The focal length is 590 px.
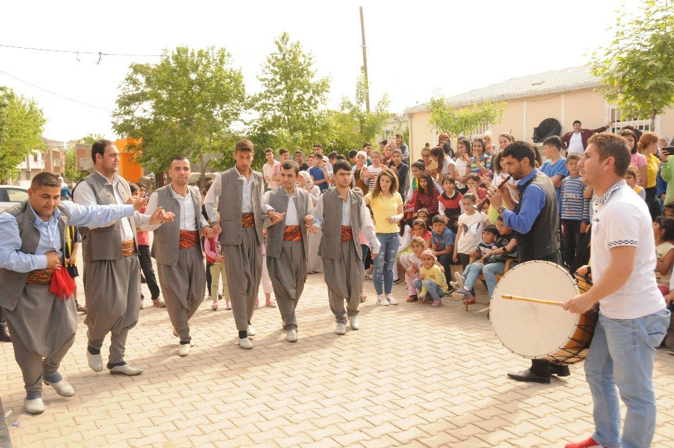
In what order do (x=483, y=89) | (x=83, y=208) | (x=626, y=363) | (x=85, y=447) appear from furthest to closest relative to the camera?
(x=483, y=89) > (x=83, y=208) > (x=85, y=447) > (x=626, y=363)

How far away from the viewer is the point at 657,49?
35.5 feet

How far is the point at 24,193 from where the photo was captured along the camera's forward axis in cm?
1891

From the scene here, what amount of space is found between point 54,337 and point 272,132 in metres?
26.1

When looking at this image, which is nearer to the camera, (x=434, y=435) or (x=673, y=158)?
(x=434, y=435)

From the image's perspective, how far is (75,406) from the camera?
17.2 ft

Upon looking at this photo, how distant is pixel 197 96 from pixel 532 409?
35.5 meters

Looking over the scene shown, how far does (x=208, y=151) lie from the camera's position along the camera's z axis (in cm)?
3838

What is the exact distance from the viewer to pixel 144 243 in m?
9.88

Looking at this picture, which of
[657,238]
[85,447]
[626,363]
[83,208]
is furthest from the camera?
[657,238]

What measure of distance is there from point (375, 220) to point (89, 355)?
4594mm

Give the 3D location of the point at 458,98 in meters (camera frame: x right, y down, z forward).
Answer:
(6.32, -6.53, 30.58)

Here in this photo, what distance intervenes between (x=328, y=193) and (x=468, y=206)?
2.59 metres

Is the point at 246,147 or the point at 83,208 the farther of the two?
the point at 246,147

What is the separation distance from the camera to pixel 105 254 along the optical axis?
19.0ft

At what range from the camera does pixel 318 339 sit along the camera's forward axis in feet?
24.2

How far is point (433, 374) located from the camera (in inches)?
229

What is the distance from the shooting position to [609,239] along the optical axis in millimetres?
3475

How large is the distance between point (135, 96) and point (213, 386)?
46141mm

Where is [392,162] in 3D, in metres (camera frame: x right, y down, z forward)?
(1.26, -1.38, 13.29)

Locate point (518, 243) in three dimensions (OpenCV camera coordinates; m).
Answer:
(1.75, 0.18, 5.65)

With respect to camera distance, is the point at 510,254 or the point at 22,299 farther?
the point at 510,254

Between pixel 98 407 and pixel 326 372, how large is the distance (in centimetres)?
217
